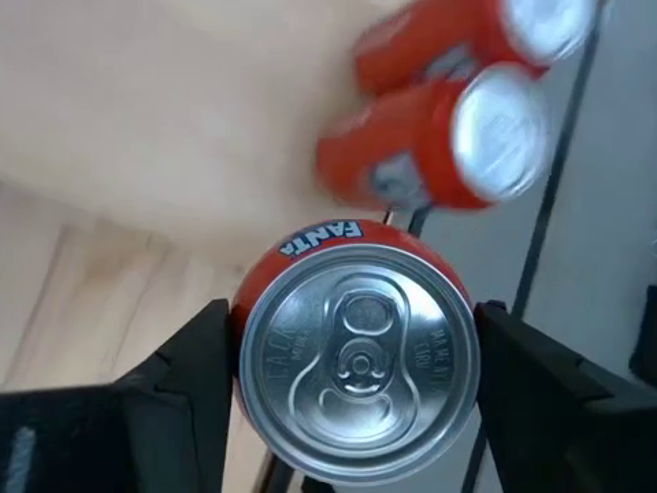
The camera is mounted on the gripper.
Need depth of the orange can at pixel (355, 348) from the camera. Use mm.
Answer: 98 millimeters.
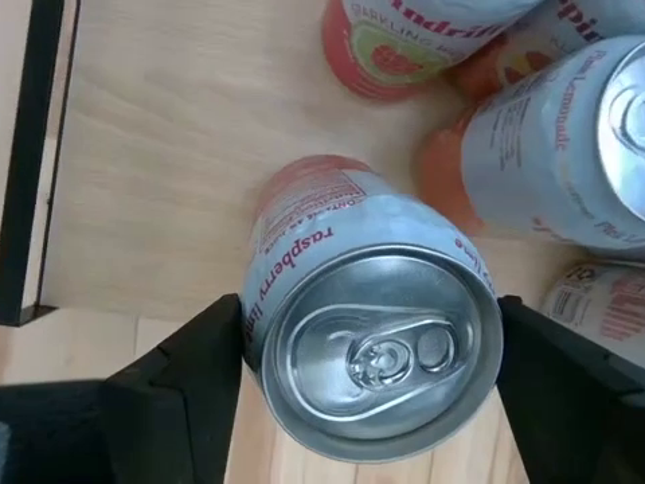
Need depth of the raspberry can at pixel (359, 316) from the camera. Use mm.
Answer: 91 millimeters.
